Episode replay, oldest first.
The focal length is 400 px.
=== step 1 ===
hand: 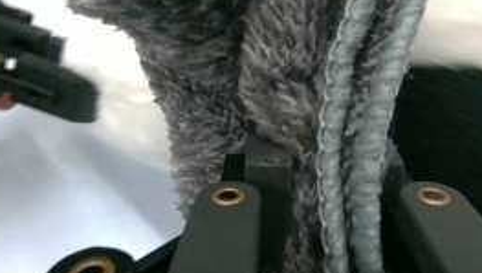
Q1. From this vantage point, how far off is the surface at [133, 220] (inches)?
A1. 10.0

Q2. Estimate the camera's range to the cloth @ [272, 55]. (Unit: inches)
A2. 3.2

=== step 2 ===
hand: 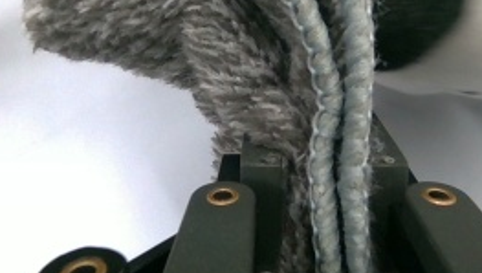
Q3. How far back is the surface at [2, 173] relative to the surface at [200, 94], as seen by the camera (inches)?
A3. 4.8

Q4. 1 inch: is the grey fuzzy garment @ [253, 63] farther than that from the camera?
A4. Yes

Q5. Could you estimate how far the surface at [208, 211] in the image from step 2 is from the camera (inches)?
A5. 2.7

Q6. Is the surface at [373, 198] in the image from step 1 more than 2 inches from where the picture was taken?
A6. Yes

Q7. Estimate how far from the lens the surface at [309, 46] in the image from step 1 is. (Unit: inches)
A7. 3.1

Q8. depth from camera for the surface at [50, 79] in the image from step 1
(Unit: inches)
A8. 7.3

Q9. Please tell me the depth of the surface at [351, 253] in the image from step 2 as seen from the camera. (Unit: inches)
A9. 2.8

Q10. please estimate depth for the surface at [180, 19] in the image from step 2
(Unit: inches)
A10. 3.4

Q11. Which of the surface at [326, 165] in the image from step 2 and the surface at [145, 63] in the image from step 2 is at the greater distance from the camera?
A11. surface at [145, 63] in the image from step 2

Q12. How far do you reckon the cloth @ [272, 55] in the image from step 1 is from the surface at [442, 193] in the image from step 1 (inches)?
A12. 1.7

